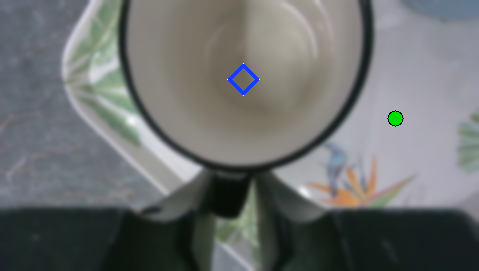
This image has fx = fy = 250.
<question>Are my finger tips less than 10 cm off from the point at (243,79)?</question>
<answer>yes</answer>
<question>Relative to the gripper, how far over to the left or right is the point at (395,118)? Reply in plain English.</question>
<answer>Best guess: 11.2 cm right.</answer>
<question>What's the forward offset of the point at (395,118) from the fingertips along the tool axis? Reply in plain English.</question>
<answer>3.5 cm forward.</answer>
